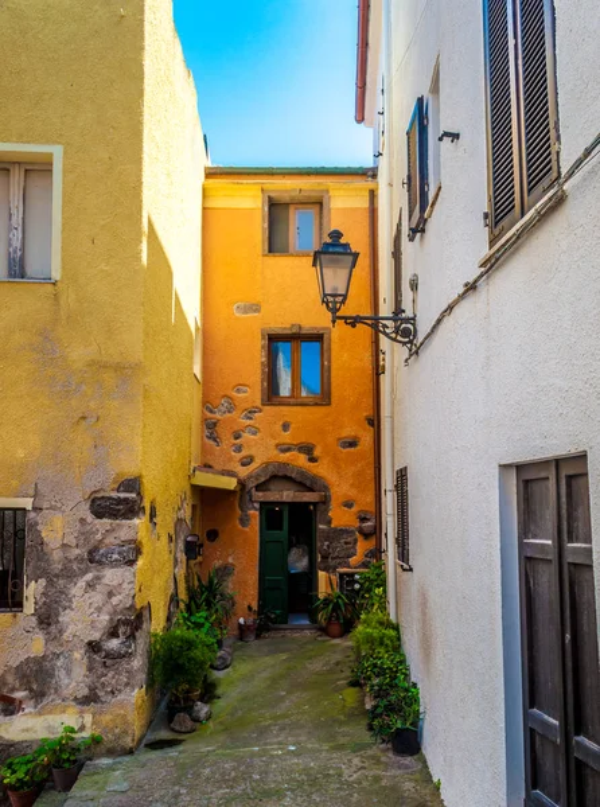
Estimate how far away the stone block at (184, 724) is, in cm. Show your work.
Opposite edges: (170, 723), (196, 723)
Physical span ≈ 23.0 cm
Span in the image = 196 - 170 = 26 px
Focal length ≈ 710 px
Depth = focal length × physical span / span in the image = 710 × 23.0 / 26 = 628.1 cm
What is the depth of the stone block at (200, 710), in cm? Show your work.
Opposite edges: (200, 701), (200, 723)
Physical span ≈ 20.1 cm
Span in the image = 723 - 701 = 22 px
Depth = focal length × physical span / span in the image = 710 × 20.1 / 22 = 648.7 cm
